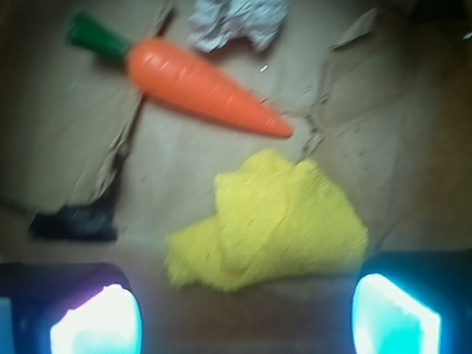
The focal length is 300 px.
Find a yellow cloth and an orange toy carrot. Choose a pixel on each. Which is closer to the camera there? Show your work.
Yellow cloth: at (271, 225), depth ≈ 13.9 cm
Orange toy carrot: at (204, 87), depth ≈ 16.3 cm
Compare the depths: 13.9 < 16.3
Answer: yellow cloth
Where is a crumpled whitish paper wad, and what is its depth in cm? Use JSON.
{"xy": [237, 2], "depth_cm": 14.8}
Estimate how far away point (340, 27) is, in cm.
17.3
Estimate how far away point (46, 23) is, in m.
0.18
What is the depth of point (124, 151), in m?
0.18
